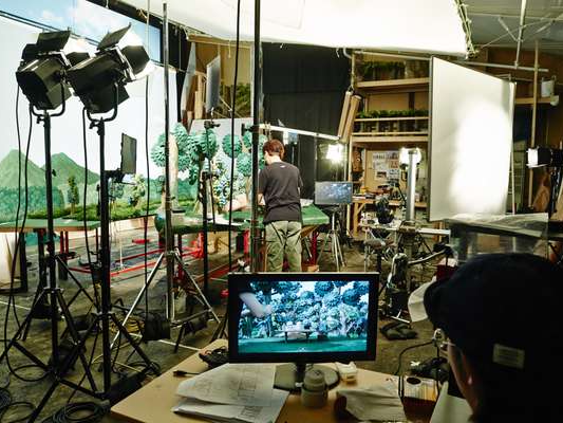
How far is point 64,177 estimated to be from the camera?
23.2ft

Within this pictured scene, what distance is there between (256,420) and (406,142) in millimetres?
7306

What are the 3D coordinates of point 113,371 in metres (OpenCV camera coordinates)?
(-1.16, 1.10, 2.86)

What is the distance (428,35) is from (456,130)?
668 millimetres

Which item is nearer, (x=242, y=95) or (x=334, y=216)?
(x=334, y=216)

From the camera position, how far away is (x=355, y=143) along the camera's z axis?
816 cm

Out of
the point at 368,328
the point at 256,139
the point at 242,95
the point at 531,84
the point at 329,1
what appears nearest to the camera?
the point at 368,328

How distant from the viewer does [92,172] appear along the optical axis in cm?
786

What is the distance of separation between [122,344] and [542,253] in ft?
10.0

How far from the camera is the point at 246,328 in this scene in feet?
4.50

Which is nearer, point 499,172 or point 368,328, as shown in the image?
point 368,328

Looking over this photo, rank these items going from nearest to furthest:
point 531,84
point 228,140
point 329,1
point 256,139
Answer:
1. point 256,139
2. point 329,1
3. point 228,140
4. point 531,84

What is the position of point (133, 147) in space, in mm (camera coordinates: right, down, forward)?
(-931, -403, 2611)

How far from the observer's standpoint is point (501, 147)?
8.11ft

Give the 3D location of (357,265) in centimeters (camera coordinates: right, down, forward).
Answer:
(114, 81, 608)

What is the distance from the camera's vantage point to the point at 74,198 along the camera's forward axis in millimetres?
5365

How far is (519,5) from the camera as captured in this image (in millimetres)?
4822

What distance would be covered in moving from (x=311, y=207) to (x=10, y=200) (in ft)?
14.4

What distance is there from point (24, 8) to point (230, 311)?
7059 millimetres

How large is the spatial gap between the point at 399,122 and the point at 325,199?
3048 millimetres

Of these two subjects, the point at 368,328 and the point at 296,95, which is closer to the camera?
the point at 368,328

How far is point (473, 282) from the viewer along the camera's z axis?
2.02ft

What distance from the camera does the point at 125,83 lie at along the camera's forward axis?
2195 millimetres
